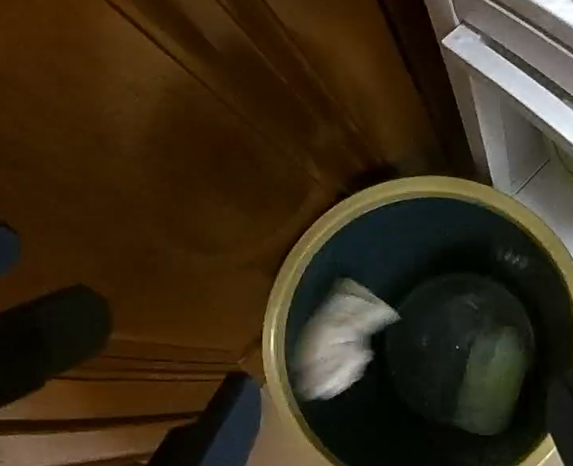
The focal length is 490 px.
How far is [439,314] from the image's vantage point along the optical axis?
1.536ft

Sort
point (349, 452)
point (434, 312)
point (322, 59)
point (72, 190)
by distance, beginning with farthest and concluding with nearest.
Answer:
point (434, 312) > point (349, 452) > point (322, 59) > point (72, 190)

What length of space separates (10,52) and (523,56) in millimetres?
195

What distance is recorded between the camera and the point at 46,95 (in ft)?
0.59

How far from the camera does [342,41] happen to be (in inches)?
9.96

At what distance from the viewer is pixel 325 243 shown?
1.225 ft

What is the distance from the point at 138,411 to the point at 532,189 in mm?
411

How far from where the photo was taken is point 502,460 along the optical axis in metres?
0.29

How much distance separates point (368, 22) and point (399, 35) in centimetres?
3.2

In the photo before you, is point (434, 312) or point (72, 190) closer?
point (72, 190)

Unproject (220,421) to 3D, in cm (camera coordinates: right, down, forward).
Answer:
(-1.5, 4.0, 10.0)

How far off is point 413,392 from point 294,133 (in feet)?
1.02

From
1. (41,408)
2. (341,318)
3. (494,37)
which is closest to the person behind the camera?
(494,37)

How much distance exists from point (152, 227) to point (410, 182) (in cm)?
18.6

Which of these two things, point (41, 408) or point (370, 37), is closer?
point (370, 37)

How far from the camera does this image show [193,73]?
8.61 inches

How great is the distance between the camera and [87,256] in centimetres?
25.6

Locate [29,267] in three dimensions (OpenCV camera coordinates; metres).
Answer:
(-0.137, 0.017, 0.233)

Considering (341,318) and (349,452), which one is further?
(341,318)

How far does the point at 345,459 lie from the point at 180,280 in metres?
0.17

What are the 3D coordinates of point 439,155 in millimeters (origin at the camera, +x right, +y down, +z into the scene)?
(132, -69, 412)

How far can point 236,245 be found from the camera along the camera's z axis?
13.40 inches

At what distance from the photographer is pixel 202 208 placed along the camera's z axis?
292 mm
